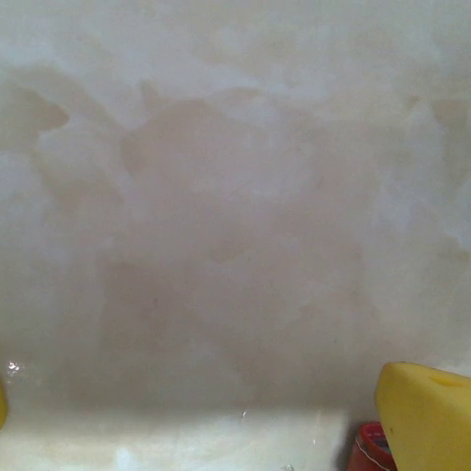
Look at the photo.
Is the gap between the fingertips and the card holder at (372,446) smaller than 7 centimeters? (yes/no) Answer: yes
